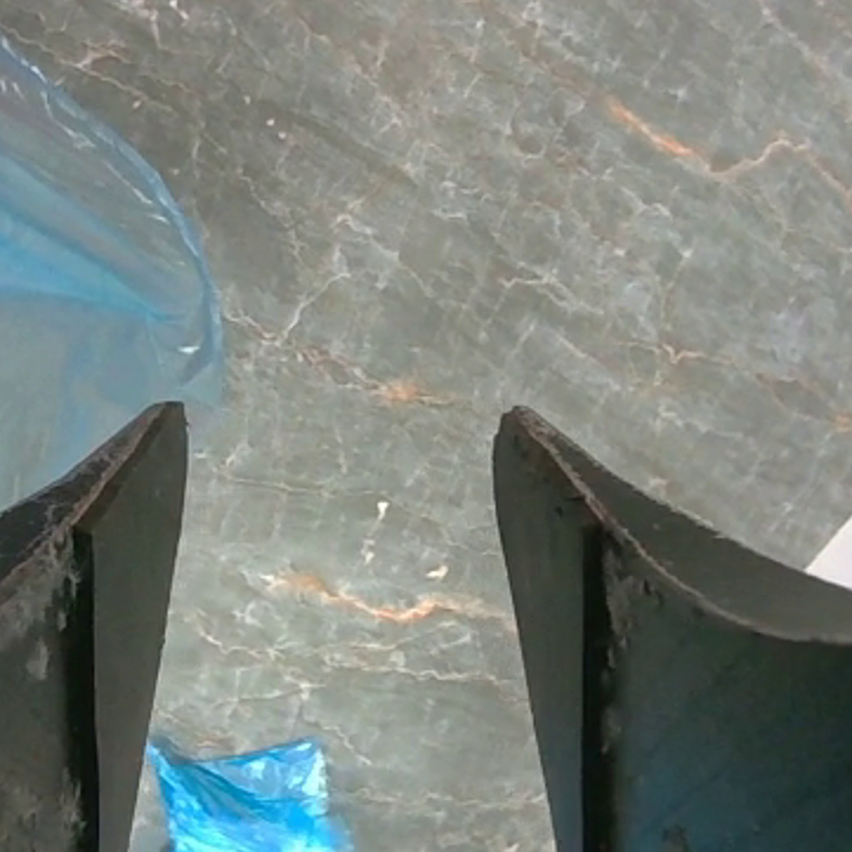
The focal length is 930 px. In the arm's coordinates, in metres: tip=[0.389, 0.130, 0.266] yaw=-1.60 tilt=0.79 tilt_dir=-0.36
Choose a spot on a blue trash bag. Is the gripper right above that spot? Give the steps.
Blue trash bag: pixel (251, 817)
Spot straight below the gripper: (153, 273)
Error right in the image ≈ 0.034 m
Error up in the image ≈ -0.256 m
Image right, in the arm's axes = (cos(yaw), sin(yaw)) = (cos(-1.60), sin(-1.60)) = (-0.029, -1.000)
Image up, in the arm's axes = (-sin(yaw), cos(yaw)) = (1.000, -0.029)
Move = error right × image right + error up × image up = 0.034 × (-0.029, -1.000) + (-0.256) × (1.000, -0.029) = (-0.257, -0.027) m
Target = tip + move = (0.389, 0.130) + (-0.257, -0.027) = (0.132, 0.103) m
Length of the move = √((-0.257)² + (-0.027)²) = 0.258 m
Lined up (within 0.02 m)? 0.258 ≥ 0.02, so no
